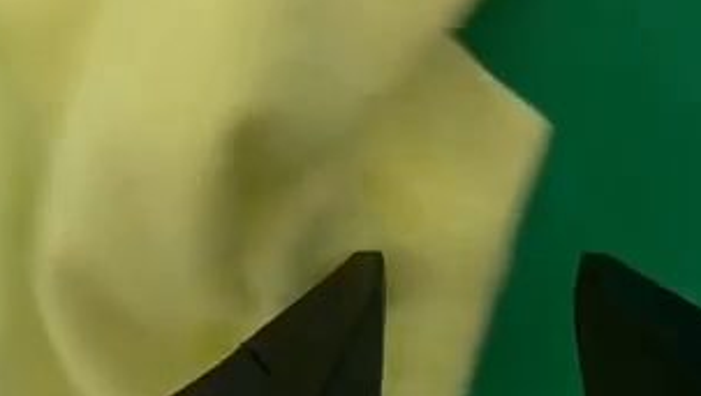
Going straight from the surface at (431, 221) to the surface at (264, 59) covers 3.6 cm.
The z-distance from the camera to the surface at (336, 75) is 11.3 cm.
Along the camera's viewing axis, the surface at (431, 221) is 12.0 cm out.
The distance of the surface at (336, 75) from the surface at (183, 123) is about 2.4 cm.
In camera coordinates, the surface at (264, 59) has a depth of 11.0 cm.
